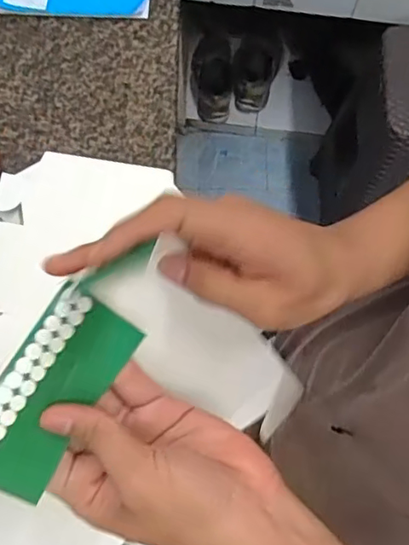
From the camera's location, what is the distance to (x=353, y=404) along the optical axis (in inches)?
14.91

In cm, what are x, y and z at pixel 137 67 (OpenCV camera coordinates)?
(-9.0, -27.7, 77.6)

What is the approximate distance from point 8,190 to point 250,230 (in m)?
0.49

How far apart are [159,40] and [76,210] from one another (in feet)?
0.91

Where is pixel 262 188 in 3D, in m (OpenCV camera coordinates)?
(0.167, -0.243, 1.655)

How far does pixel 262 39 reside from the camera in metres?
1.64

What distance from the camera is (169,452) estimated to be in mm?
299

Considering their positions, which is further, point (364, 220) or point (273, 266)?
point (364, 220)

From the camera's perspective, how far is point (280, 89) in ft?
5.30

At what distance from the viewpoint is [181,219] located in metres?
0.28

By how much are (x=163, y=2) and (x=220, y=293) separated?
633 mm

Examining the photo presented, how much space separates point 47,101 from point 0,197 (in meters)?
0.15

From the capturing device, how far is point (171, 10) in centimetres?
80.2

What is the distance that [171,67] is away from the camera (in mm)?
779

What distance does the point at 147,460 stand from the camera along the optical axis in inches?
11.40

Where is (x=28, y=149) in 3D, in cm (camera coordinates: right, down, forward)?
(-22.6, -15.8, 73.9)

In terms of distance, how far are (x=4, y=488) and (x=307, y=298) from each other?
186mm

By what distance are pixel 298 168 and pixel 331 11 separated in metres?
0.54

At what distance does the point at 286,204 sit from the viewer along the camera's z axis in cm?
165.5
